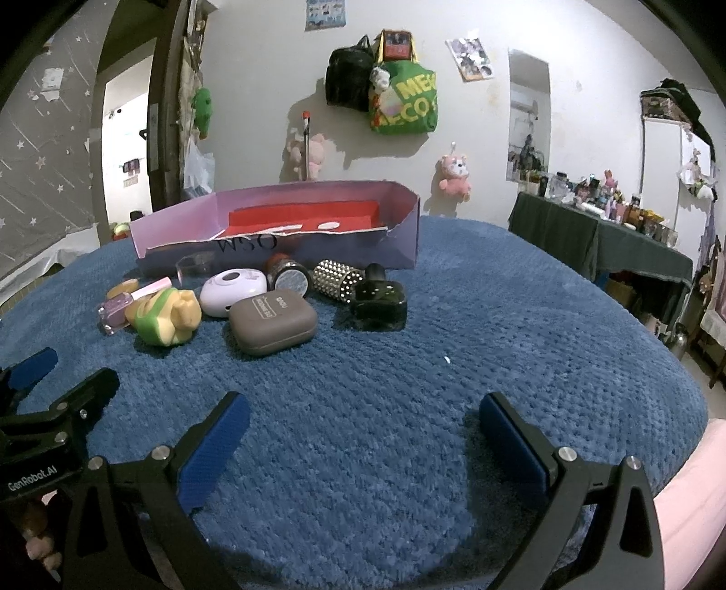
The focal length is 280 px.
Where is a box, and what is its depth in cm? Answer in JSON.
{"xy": [301, 222], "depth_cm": 41.8}
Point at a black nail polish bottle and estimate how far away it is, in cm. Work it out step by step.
Pixel: (379, 306)
Edges: (354, 297), (405, 297)
Size in the image = 405 − 354 = 51 px
True size ≈ 3.0 cm
Distance = focal length × true size / size in the image = 280 × 3.0 / 51 = 16.5 cm
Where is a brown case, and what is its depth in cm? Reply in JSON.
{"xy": [276, 320], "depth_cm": 14.3}
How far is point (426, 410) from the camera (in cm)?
11.4
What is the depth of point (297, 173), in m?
1.215
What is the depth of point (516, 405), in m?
0.111
